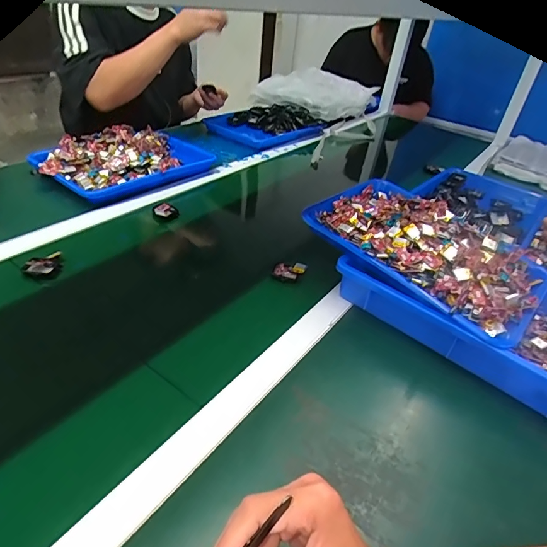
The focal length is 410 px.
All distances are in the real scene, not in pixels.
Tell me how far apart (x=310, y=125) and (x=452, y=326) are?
86.1 cm

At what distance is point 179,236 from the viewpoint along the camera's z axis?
128.1 cm

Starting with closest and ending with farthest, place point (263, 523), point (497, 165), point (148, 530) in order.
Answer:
point (263, 523) → point (148, 530) → point (497, 165)

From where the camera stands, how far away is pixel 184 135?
1.244 m

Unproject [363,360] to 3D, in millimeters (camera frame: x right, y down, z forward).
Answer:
(115, 112, 521)

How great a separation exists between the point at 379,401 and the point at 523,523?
168 millimetres

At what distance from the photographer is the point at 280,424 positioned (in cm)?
42.3

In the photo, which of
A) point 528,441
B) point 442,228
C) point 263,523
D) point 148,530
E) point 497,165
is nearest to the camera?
point 263,523

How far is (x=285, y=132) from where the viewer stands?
3.905 feet

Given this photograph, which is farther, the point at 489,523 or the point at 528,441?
the point at 528,441

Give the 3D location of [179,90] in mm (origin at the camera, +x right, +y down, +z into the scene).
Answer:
(-287, -562, 1251)

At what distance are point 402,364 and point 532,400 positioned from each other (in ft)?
0.492

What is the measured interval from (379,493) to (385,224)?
37.0cm

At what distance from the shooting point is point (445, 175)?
1003mm

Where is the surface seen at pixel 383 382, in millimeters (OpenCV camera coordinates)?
(135, 134, 501)

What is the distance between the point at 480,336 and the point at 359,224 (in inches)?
8.86

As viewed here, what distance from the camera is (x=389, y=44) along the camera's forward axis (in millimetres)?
1483

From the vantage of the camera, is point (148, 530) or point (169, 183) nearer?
point (148, 530)

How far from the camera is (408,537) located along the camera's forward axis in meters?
0.356

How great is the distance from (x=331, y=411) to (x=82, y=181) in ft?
2.087

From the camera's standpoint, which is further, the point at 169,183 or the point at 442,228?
the point at 169,183

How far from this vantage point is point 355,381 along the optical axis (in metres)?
0.492

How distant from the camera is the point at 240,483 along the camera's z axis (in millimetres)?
376
